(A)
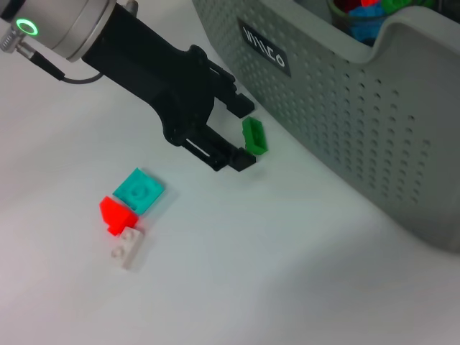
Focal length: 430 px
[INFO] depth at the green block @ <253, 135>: 36.6 cm.
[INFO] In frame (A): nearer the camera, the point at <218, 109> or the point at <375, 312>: The point at <375, 312>.
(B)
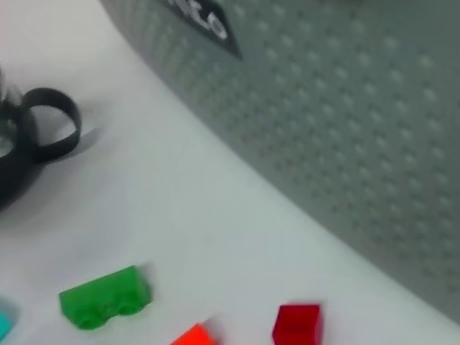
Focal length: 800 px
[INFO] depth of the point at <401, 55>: 17.8 cm.
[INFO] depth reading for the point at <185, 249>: 33.7 cm.
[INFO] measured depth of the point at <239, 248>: 32.9 cm.
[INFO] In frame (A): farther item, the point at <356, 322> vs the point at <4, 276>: The point at <4, 276>.
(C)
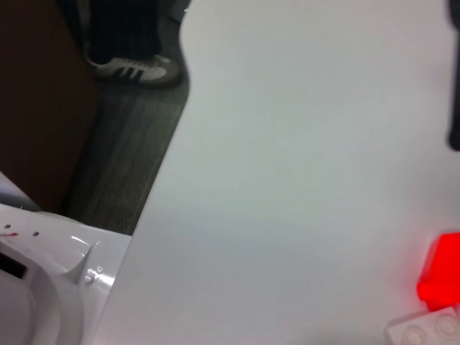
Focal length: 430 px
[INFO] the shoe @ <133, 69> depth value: 116.4 cm.
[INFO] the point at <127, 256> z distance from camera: 22.6 cm.
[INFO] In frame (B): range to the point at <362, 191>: 25.0 cm.
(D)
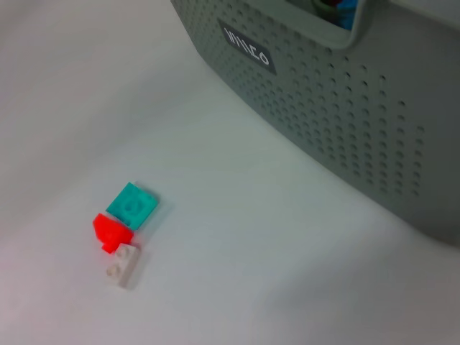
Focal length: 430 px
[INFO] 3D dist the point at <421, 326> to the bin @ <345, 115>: 13.6 cm.
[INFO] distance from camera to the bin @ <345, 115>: 24.1 cm.
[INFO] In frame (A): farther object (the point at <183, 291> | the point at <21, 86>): The point at <21, 86>.
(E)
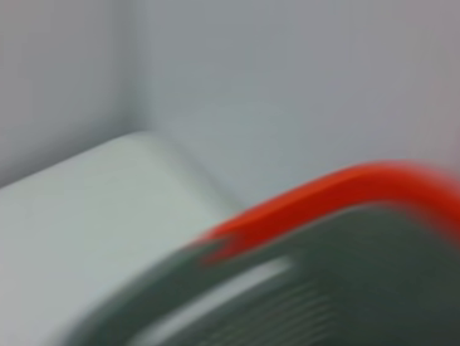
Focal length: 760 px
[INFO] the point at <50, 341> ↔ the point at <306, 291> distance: 22.9 cm.
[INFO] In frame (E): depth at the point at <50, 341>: 60.5 cm.
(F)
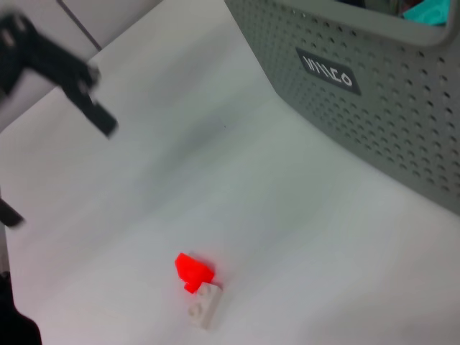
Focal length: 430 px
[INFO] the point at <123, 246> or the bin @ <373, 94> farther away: The point at <123, 246>.
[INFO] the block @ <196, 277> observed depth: 34.1 cm.
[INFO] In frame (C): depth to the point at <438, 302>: 19.5 cm.
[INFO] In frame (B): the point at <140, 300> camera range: 31.9 cm.
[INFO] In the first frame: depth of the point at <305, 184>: 34.9 cm.
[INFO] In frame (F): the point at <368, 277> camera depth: 29.0 cm.
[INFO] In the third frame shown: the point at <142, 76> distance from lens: 115.2 cm.
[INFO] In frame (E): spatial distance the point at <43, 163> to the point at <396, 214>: 42.1 cm.
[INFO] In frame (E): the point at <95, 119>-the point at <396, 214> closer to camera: The point at <396, 214>.
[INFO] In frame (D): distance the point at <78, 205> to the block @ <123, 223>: 6.3 cm.
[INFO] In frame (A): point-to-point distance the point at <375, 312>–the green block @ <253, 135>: 16.4 cm.
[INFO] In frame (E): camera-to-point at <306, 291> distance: 50.1 cm.
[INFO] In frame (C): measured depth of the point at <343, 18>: 28.5 cm.
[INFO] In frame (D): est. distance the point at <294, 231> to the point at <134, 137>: 18.7 cm.
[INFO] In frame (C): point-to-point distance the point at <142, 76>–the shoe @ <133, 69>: 3.5 cm.
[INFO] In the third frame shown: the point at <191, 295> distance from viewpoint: 21.4 cm.
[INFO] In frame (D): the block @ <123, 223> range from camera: 36.1 cm.
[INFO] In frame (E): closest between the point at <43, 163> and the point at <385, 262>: The point at <385, 262>.
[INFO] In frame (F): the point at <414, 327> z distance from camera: 26.0 cm.
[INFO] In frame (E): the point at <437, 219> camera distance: 47.5 cm.
